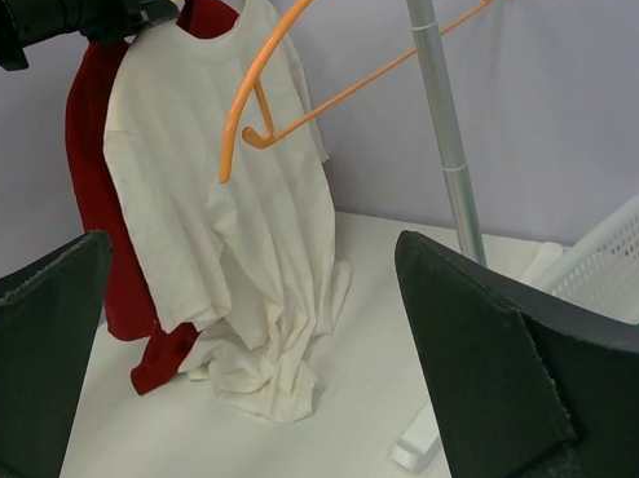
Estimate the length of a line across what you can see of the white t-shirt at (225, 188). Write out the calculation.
True size ≈ 47.6 cm
Opposite edges: (169, 23), (303, 417)
Size in the image = √((303 − 169)² + (417 − 23)²) = 416 px
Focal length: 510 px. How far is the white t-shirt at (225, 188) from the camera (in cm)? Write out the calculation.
Distance from the camera = focal length × true size / size in the image = 510 × 47.6 / 416 = 58.4 cm
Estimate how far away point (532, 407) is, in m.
0.078
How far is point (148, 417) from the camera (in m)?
0.663
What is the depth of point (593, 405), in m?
0.064
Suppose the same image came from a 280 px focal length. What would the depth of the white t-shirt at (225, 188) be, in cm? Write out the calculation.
Distance from the camera = focal length × true size / size in the image = 280 × 47.6 / 416 = 32.0 cm
